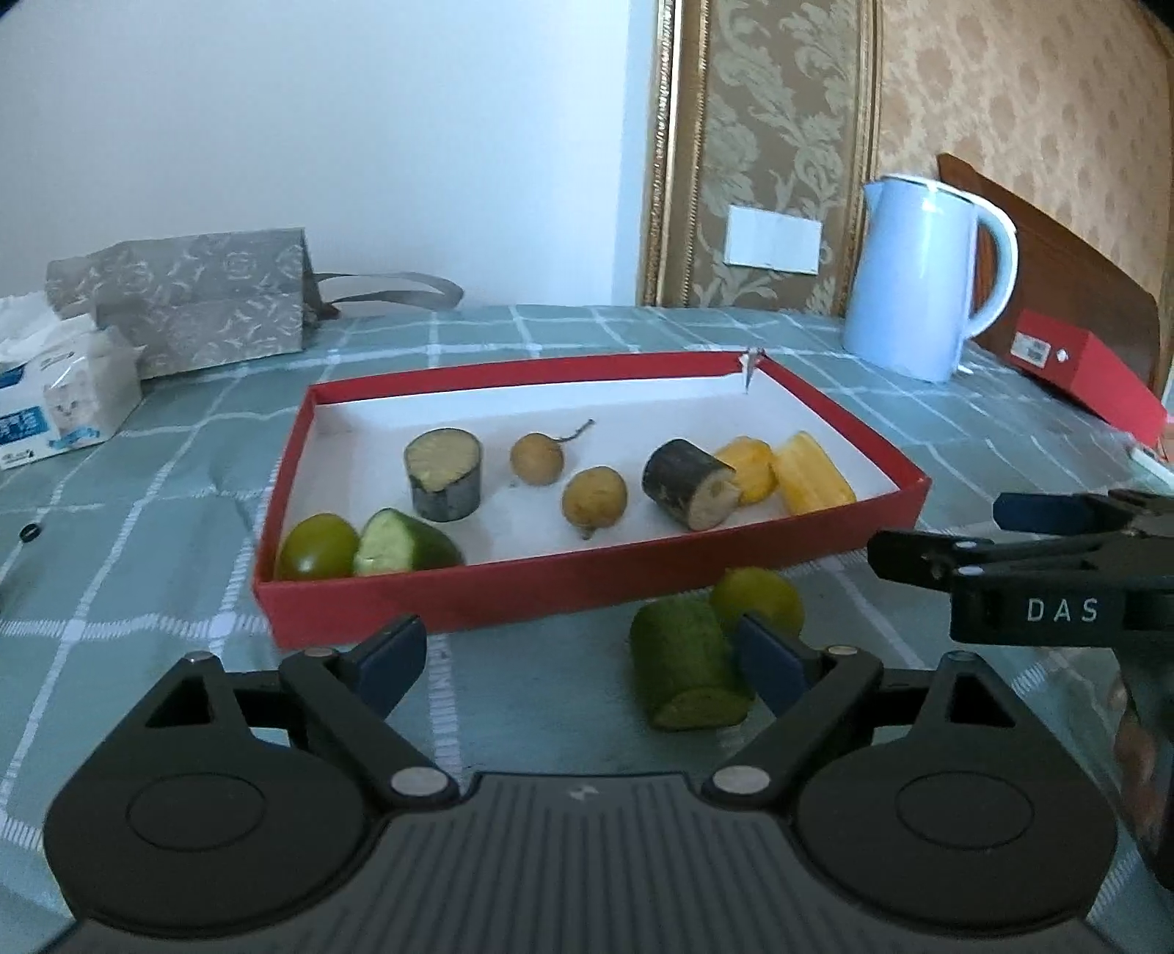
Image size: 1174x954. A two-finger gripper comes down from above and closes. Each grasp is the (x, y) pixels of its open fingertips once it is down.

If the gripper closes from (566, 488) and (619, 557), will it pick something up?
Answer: Yes

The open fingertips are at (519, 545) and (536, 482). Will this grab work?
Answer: No

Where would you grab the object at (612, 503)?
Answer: [[534, 514], [652, 522]]

